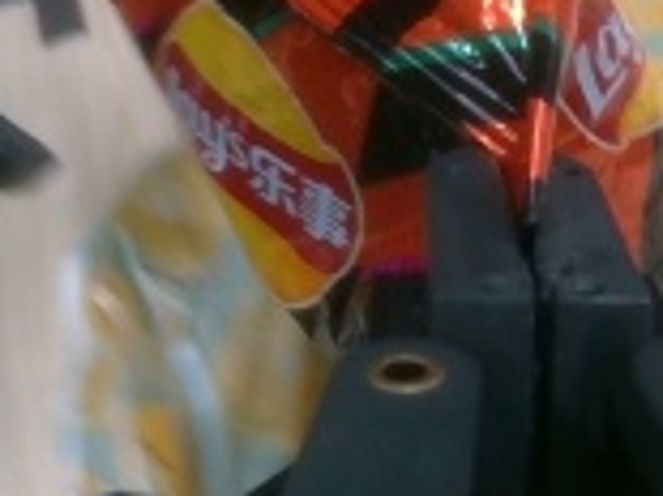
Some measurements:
### What's the distance from my viewpoint to the spot at pixel (74,297)? [cm]
34.7

### What's the distance from my viewpoint to the spot at pixel (421,348)? [cm]
7.2

### What's the distance from my viewpoint to the spot at pixel (91,62)? [cm]
41.2

### What's the distance from my viewpoint to the spot at pixel (369,416)? [cm]
6.5

### What's the distance from my viewpoint to the spot at pixel (237,369)? [cm]
31.7

### What's the distance from my viewpoint to the spot at pixel (181,365)? [cm]
32.0

### Distance of the spot at pixel (536,53) from the lens? [cm]
11.7

